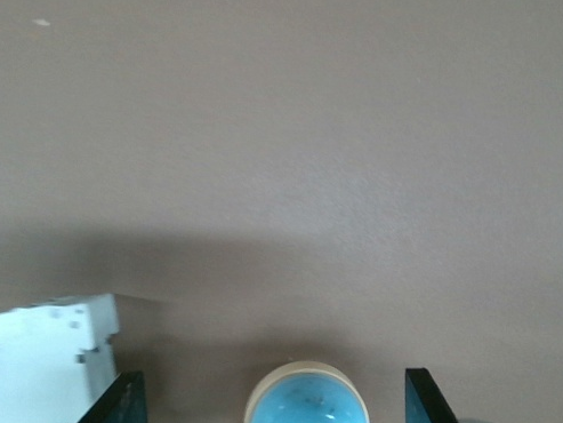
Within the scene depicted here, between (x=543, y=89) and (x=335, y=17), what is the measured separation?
0.416ft

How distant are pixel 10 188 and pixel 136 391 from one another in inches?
5.66

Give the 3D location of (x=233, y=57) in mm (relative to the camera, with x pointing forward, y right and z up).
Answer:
(239, -25, 82)

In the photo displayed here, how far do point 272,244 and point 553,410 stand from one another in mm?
184

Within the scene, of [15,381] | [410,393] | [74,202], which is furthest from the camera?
[74,202]

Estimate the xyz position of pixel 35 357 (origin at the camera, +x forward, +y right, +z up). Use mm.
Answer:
(193, -105, -63)

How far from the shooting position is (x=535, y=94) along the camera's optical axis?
24.7cm

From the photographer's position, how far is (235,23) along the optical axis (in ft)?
0.789

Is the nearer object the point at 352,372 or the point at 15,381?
the point at 15,381

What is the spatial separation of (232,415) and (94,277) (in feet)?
0.331

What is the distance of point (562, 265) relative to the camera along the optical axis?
24.2 cm

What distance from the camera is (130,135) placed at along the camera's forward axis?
9.24 inches

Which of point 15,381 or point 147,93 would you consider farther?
point 147,93

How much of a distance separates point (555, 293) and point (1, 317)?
280 mm

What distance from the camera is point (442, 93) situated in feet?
0.800

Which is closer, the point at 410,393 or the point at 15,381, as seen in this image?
the point at 410,393

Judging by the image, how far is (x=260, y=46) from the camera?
0.240 meters

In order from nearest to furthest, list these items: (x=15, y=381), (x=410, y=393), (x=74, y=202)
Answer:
(x=410, y=393) → (x=15, y=381) → (x=74, y=202)

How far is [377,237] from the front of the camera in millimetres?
238

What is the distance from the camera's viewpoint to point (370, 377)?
234 mm

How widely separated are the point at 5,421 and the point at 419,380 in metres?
0.174

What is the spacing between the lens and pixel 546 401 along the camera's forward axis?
0.780ft

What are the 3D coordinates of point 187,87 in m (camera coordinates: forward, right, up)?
(0.237, -0.049, 0.066)
